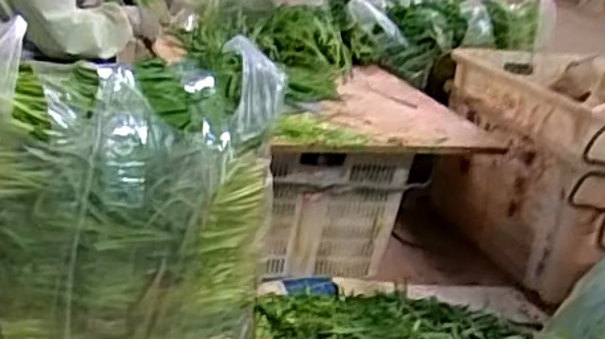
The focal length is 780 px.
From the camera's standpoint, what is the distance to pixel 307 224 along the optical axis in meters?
1.656

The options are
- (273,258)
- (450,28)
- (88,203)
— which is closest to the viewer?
(88,203)

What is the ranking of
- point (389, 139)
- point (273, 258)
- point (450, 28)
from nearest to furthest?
point (389, 139) < point (273, 258) < point (450, 28)

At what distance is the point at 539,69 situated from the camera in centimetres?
211.8

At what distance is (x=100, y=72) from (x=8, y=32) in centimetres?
14.5

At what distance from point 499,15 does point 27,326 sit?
55.31 inches

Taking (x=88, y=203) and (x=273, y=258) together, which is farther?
(x=273, y=258)

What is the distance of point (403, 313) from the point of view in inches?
59.83

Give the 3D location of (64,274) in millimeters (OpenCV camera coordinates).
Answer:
(-364, 160, 1158)

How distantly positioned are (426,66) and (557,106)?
1.143ft

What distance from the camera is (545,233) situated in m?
1.790

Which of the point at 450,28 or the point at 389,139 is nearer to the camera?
the point at 389,139

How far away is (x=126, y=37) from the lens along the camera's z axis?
1.739m

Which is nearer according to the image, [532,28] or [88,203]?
[88,203]

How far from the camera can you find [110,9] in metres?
1.635

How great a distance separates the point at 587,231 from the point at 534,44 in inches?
23.73

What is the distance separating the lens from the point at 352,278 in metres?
1.766

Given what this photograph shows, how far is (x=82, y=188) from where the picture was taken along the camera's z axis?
1106 millimetres

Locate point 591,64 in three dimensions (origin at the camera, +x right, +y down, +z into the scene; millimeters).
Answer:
(680, -246, 2036)

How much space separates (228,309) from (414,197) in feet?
3.057

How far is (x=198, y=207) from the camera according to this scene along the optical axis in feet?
3.864

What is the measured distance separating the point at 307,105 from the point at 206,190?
498 millimetres

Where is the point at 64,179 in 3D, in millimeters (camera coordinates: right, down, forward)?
(-340, 13, 1091)
